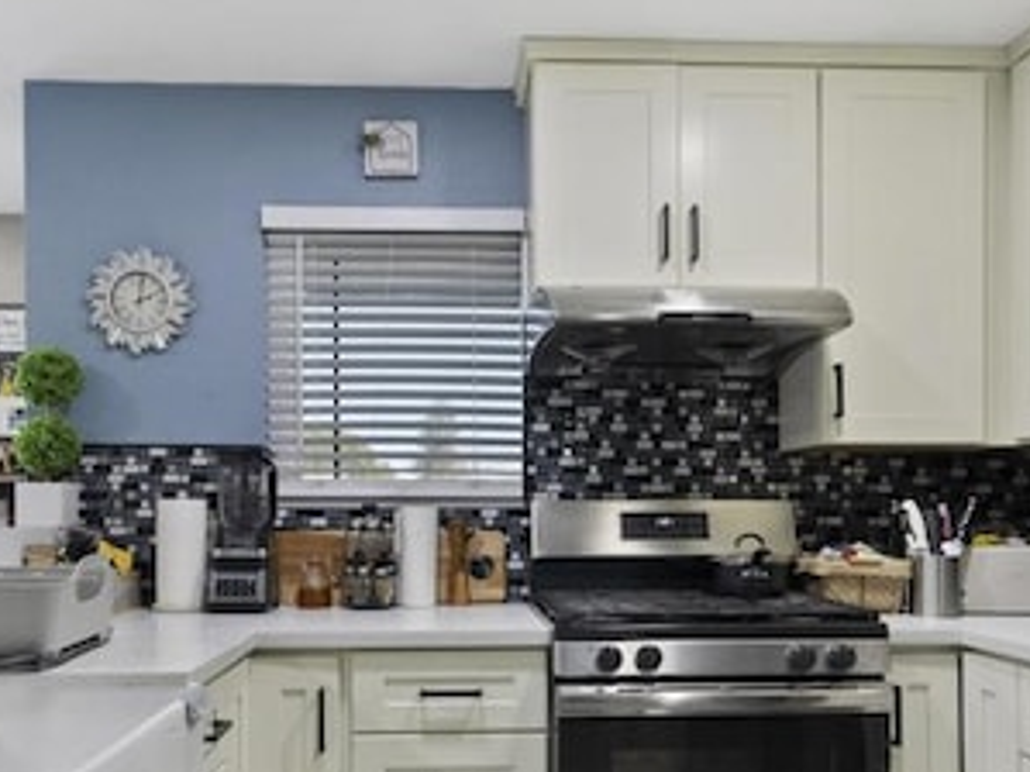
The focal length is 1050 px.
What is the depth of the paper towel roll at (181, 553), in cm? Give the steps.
Opposite edges: (182, 494), (179, 613)
Physical span: about 31.2 cm
Apparent span = sqrt((182 - 179)^2 + (613 - 494)^2) = 119 px
Distance = focal length * physical span / apparent span = 1050 * 31.2 / 119 = 275.3 cm
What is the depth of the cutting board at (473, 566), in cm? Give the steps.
Opposite edges: (461, 526), (461, 605)
Physical span: about 22.1 cm
Apparent span = 605 - 526 = 79 px
Distance = focal length * physical span / apparent span = 1050 * 22.1 / 79 = 293.7 cm
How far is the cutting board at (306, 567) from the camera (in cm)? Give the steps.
Opposite edges: (311, 528), (311, 607)
Physical span: about 22.2 cm
Apparent span = 607 - 528 = 79 px
Distance = focal length * physical span / apparent span = 1050 * 22.2 / 79 = 295.1 cm
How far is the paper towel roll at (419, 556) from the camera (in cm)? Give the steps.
Opposite edges: (416, 503), (416, 609)
Physical span: about 28.4 cm
Apparent span = 609 - 503 = 106 px
Distance = focal length * physical span / apparent span = 1050 * 28.4 / 106 = 281.3 cm
